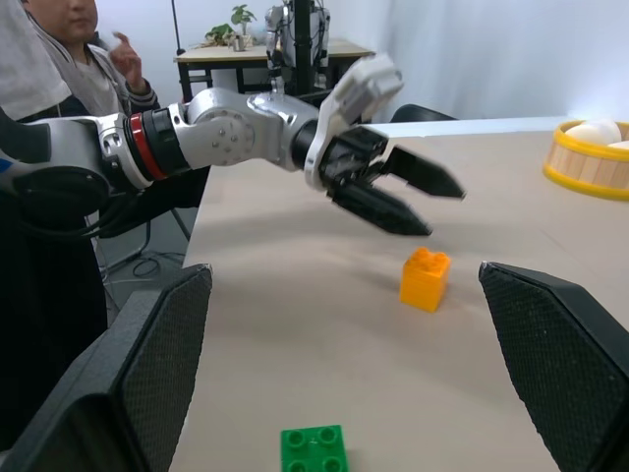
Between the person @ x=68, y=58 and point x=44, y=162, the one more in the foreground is point x=44, y=162.
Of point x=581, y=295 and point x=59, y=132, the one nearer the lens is point x=581, y=295.
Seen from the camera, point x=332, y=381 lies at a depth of 255 mm.
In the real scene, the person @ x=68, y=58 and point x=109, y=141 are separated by 883 mm, point to point.
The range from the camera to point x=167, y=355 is 71 mm.
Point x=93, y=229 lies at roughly 347 mm from the camera.
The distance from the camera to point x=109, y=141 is 316 mm.
